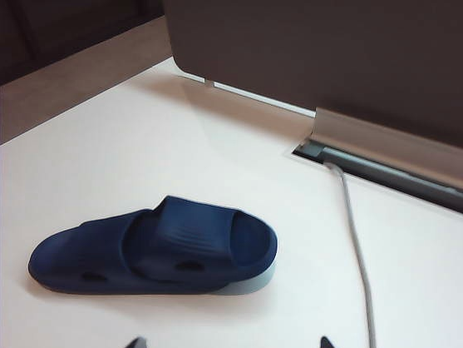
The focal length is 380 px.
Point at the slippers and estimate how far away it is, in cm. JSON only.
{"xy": [155, 249], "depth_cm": 44.7}
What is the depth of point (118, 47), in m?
3.241
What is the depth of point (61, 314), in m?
0.491
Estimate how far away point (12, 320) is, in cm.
48.3
